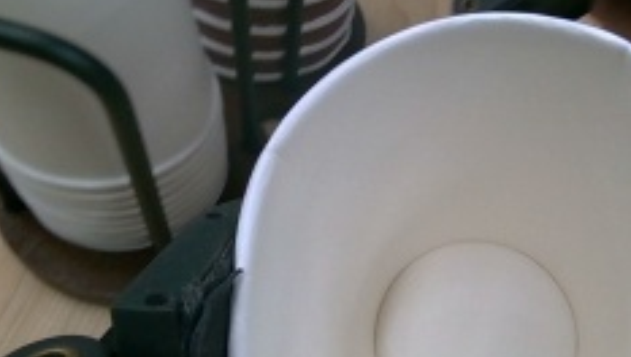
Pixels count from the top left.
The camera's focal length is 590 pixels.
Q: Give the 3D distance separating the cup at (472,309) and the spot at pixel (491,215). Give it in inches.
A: 0.7in
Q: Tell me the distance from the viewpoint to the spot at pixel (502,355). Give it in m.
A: 0.101m
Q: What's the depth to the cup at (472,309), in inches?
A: 4.2in
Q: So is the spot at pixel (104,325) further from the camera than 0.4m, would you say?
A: no
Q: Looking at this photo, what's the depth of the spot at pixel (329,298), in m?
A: 0.093m
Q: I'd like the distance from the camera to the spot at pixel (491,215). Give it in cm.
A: 10.3cm
